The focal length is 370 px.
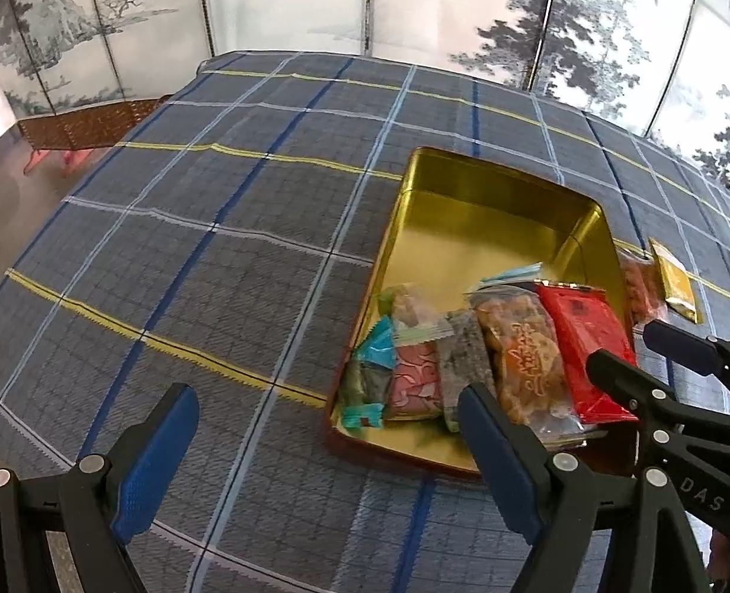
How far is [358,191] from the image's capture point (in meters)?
0.31

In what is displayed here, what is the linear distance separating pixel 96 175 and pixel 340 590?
1.493 feet

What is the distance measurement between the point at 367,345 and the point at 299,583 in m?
0.14

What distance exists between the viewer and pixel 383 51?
90.2cm

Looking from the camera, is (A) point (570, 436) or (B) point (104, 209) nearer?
(A) point (570, 436)

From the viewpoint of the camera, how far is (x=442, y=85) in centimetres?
47.6

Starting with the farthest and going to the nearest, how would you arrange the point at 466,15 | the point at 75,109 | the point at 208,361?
the point at 75,109 > the point at 466,15 > the point at 208,361

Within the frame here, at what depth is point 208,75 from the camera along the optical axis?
47.3 centimetres

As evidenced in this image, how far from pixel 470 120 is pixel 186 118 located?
364 millimetres

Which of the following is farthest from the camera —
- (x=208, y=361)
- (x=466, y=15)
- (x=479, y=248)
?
(x=466, y=15)

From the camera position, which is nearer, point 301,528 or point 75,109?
point 301,528

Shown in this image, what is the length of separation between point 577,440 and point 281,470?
16.2 centimetres

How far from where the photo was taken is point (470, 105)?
0.44 meters

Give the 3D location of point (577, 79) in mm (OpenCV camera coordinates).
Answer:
(638, -616, 792)

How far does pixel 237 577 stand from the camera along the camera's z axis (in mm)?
143

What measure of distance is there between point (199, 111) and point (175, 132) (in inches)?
2.14

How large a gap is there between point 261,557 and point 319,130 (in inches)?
15.43

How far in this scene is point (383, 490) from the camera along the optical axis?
18.0 centimetres

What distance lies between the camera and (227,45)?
88.8 cm

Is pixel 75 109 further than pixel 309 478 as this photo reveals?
Yes

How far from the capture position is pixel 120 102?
1.09 meters

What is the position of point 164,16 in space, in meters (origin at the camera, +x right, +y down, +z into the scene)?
(-0.623, -0.912, 0.786)

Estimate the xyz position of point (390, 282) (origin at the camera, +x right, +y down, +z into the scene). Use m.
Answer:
(0.018, -0.010, 0.258)
